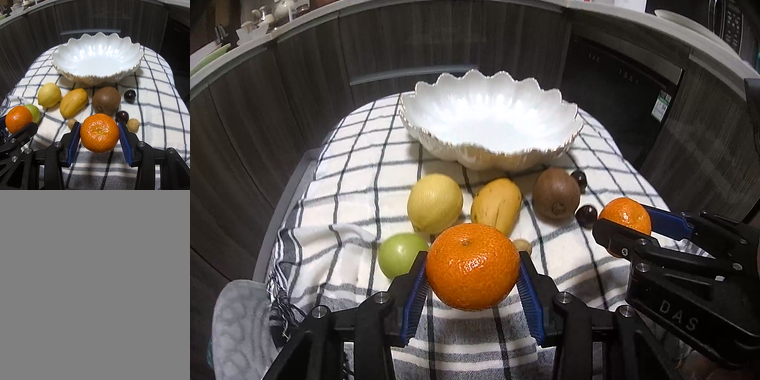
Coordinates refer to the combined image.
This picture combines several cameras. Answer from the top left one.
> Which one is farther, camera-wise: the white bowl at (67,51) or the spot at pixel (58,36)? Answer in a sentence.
Given the white bowl at (67,51) and the spot at pixel (58,36), the farther one from the lens is the spot at pixel (58,36).
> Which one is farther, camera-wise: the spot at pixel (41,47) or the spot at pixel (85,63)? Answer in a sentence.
Given the spot at pixel (41,47) and the spot at pixel (85,63), the farther one from the lens is the spot at pixel (41,47).
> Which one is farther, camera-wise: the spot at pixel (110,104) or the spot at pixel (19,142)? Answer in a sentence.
Given the spot at pixel (110,104) and the spot at pixel (19,142), the farther one from the lens is the spot at pixel (110,104).
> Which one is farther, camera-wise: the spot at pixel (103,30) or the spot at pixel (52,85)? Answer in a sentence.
Given the spot at pixel (103,30) and the spot at pixel (52,85), the farther one from the lens is the spot at pixel (103,30).
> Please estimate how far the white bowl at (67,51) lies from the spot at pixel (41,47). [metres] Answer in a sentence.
In the real scene, the white bowl at (67,51) and the spot at pixel (41,47) are separated by 0.956 m, point to point.
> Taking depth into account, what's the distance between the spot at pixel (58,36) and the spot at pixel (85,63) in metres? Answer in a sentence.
The estimated distance from the spot at pixel (85,63) to the spot at pixel (58,36) is 0.830 m.
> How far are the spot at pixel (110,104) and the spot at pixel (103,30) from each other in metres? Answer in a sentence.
A string stretched from the spot at pixel (110,104) to the spot at pixel (103,30) would measure 0.855 m.
